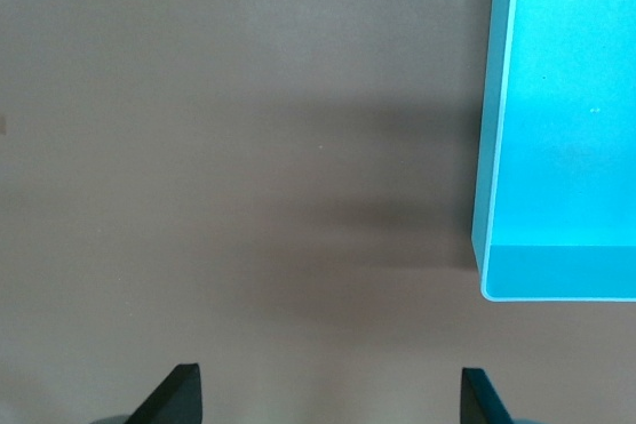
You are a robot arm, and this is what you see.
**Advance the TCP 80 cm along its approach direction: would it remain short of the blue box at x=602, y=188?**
Nope.

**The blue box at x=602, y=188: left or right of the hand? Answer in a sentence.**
To bring the tool in line with the blue box at x=602, y=188, nudge it right.

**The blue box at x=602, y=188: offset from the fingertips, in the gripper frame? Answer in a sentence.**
Move 27.2 cm to the right, 5.5 cm up and 31.9 cm forward.

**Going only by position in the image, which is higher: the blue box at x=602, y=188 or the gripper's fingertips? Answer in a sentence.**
The blue box at x=602, y=188 is higher in the image.

